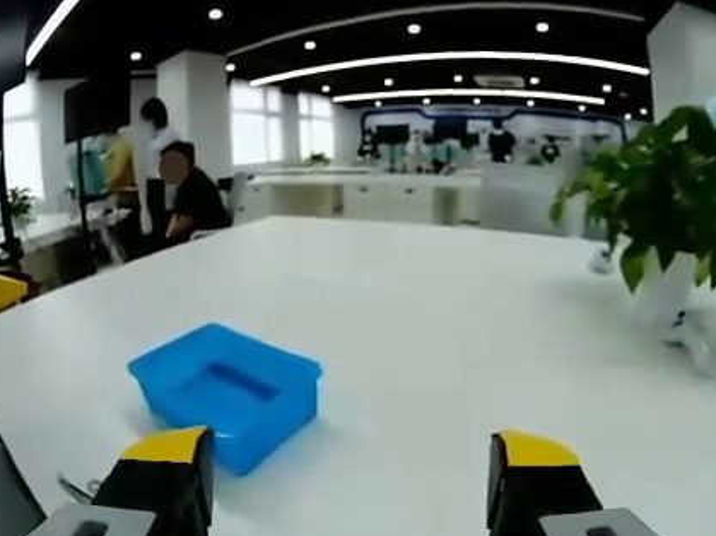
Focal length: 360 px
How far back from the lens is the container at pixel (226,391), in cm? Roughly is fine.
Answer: approx. 35 cm
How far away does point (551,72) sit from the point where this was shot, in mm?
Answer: approx. 4094 mm
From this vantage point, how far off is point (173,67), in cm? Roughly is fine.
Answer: approx. 339 cm
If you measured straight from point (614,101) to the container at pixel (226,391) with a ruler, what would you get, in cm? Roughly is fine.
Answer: approx. 573 cm
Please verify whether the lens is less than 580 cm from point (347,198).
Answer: yes
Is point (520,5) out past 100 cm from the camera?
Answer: yes
